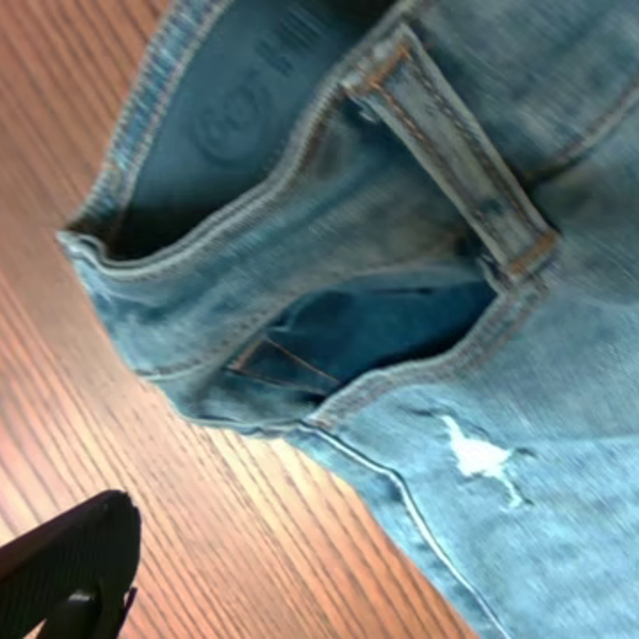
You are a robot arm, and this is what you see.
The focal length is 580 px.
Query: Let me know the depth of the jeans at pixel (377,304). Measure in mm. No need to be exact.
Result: It's 156 millimeters away.
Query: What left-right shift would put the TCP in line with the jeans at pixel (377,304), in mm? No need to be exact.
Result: Estimate: 4 millimeters to the left.
